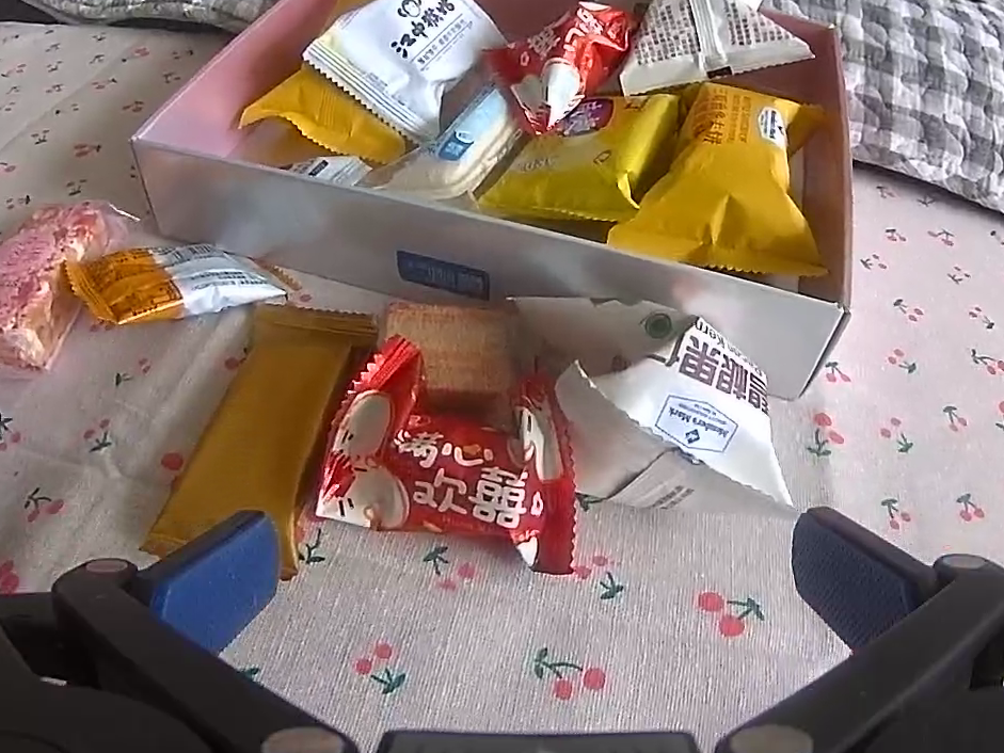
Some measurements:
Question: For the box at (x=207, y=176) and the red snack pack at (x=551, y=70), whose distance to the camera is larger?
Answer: the red snack pack

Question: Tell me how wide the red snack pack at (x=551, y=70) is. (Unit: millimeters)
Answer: around 32 mm

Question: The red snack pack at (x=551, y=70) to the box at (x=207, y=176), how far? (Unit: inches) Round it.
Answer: around 5 in

